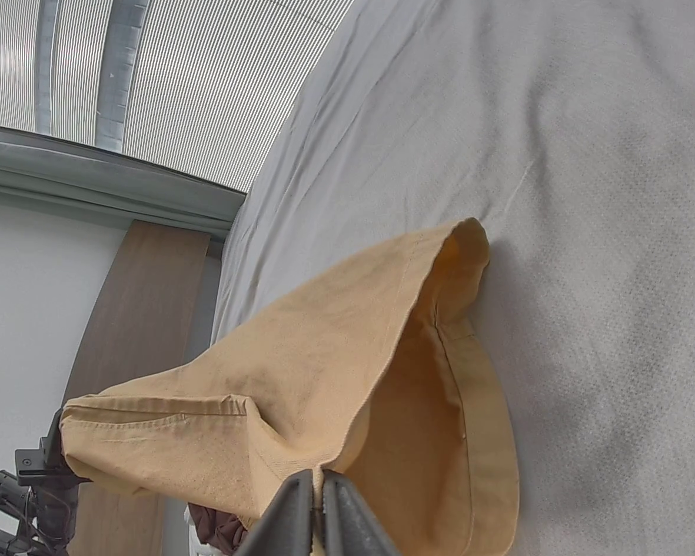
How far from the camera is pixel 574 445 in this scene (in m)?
0.106

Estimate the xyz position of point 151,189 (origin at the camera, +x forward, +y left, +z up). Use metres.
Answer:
(1.139, 0.829, 0.400)

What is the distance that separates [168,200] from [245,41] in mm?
720

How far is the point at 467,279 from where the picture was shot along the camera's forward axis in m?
0.167

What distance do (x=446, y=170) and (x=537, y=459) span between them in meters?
0.202

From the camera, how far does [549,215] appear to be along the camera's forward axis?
0.149 m

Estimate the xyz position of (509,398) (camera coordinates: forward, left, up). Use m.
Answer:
(0.141, -0.085, -0.060)

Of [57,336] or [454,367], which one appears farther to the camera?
[57,336]

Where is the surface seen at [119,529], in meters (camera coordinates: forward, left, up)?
(0.556, 0.657, -0.724)

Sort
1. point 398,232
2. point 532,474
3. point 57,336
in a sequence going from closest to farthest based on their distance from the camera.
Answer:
point 532,474
point 398,232
point 57,336

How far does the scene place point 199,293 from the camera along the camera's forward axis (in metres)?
1.202

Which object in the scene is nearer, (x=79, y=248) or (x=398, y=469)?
(x=398, y=469)

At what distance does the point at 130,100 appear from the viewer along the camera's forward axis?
0.975 m

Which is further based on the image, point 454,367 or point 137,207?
point 137,207

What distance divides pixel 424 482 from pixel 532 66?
27.4 centimetres

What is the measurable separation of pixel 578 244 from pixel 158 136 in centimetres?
147.4

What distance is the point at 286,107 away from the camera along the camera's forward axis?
3.696 ft

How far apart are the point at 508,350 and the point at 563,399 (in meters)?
0.039

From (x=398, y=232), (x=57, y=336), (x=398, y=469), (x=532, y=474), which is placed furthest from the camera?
(x=57, y=336)

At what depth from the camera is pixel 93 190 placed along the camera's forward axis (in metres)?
1.040

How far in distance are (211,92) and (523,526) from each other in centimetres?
139.3

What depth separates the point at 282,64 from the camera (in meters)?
1.005

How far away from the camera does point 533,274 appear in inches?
5.92
